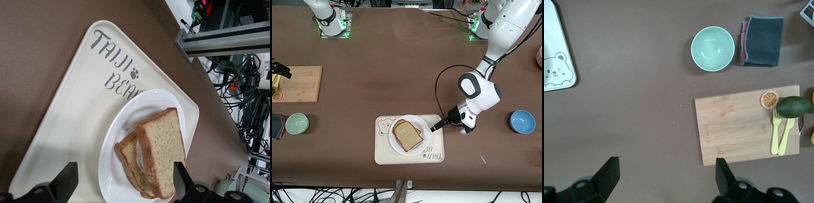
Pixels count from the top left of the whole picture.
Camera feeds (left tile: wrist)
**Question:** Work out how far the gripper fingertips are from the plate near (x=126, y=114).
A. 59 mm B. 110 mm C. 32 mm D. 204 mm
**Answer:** B

